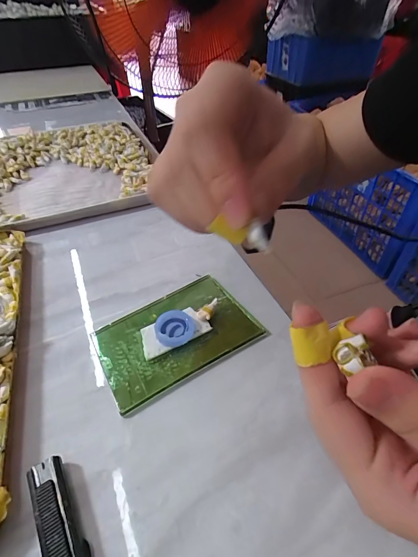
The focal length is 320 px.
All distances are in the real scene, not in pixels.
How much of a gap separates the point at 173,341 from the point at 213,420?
0.054 m

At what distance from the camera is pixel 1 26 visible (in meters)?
0.669

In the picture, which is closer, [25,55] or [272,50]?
[25,55]

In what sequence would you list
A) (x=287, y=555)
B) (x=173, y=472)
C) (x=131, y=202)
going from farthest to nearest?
(x=131, y=202) → (x=173, y=472) → (x=287, y=555)

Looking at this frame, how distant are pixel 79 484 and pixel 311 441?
0.121 metres

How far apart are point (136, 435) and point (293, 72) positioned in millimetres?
1857

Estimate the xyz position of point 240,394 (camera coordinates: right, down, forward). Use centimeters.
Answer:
(1.9, 7.0, 19.2)

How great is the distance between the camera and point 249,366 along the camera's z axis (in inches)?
8.03

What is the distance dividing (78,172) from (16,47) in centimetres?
53.5

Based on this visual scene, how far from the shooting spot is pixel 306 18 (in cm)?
144.5

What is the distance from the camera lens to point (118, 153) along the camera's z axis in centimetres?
41.2

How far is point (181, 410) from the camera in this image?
0.608 feet

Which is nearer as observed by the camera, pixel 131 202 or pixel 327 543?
pixel 327 543

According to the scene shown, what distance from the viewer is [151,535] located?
143 millimetres

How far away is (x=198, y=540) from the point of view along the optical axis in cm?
14.3

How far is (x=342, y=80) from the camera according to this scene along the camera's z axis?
1636 millimetres

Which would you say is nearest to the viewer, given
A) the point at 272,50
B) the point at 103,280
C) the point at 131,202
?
the point at 103,280

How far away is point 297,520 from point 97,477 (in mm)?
99

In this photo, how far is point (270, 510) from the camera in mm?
150

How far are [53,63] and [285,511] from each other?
960 mm

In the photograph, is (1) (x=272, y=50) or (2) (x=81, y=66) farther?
(1) (x=272, y=50)

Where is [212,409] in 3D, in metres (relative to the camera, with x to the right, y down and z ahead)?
(0.002, 0.077, 0.185)

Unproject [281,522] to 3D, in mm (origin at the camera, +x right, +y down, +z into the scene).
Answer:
(34, 113, 147)
